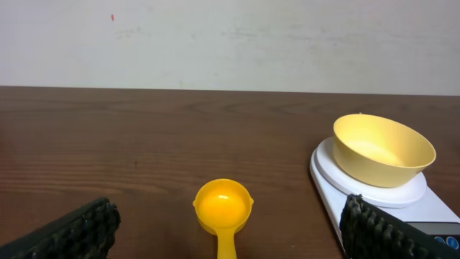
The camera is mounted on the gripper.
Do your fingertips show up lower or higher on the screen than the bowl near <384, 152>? lower
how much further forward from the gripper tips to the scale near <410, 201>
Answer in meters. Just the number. 0.138
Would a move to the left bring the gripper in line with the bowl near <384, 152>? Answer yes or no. no
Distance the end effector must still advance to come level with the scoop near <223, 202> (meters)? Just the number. 0.149
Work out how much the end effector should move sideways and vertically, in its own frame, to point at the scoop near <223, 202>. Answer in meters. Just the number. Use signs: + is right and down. [-0.010, 0.136]
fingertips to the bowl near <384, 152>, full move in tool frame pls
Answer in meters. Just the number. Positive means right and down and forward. [0.221, 0.105, 0.217]
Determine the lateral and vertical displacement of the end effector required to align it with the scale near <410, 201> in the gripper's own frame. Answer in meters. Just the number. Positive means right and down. [0.212, 0.125]
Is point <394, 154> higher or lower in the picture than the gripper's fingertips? higher
